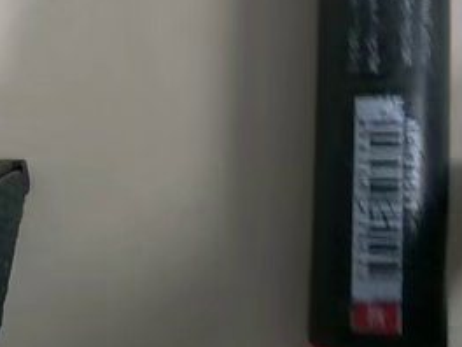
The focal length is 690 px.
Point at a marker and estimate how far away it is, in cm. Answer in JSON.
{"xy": [382, 42], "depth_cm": 9.0}
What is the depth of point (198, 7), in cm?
10.4
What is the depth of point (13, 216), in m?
0.10
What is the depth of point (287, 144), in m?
0.10
